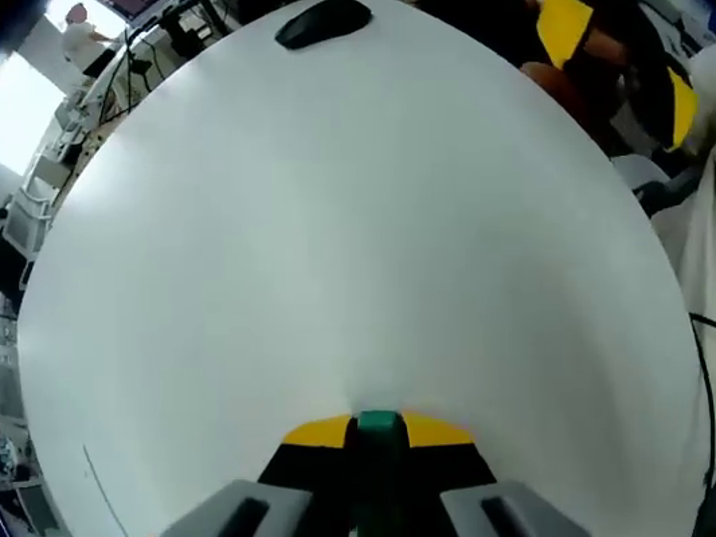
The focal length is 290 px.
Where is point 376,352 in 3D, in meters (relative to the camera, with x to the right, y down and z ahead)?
(0.009, 0.041, 0.132)

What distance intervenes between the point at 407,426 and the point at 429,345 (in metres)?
0.04

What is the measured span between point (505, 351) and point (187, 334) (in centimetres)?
18.8

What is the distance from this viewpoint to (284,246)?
0.514 ft

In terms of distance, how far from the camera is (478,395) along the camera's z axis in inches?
4.62

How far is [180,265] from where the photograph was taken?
17.1 cm

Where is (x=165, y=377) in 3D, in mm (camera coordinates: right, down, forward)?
(-136, 72, 152)

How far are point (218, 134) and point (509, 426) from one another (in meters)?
0.29

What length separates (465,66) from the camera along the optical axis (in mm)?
172

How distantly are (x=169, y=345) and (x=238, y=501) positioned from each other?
151 millimetres

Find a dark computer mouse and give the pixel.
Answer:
(324, 22)

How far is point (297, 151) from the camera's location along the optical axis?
6.85 inches

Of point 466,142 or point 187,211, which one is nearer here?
point 466,142

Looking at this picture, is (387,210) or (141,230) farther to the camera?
(141,230)

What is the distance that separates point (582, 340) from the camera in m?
0.11

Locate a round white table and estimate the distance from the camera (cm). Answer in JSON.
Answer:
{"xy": [324, 236], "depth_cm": 15.3}

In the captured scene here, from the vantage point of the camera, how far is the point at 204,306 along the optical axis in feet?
0.52

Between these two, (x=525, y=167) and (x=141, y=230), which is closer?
(x=525, y=167)

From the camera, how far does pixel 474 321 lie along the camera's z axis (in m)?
0.13
